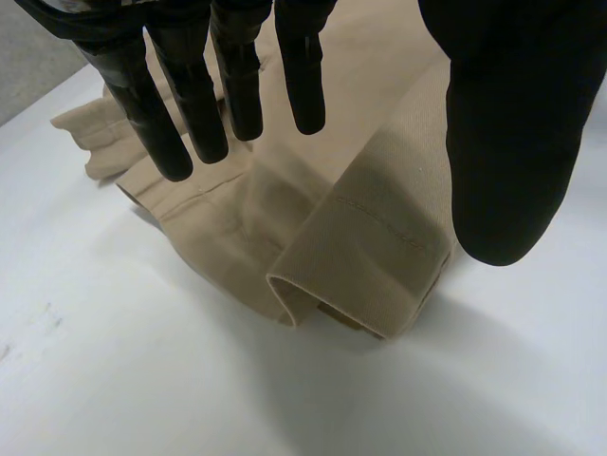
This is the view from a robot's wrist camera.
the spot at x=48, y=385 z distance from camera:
20.3 centimetres
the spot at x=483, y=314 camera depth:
14.9 centimetres
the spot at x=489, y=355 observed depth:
13.9 centimetres
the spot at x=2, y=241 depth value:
34.0 centimetres
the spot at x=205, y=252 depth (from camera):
21.4 centimetres
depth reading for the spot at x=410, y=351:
14.9 centimetres
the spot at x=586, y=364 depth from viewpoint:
13.0 centimetres
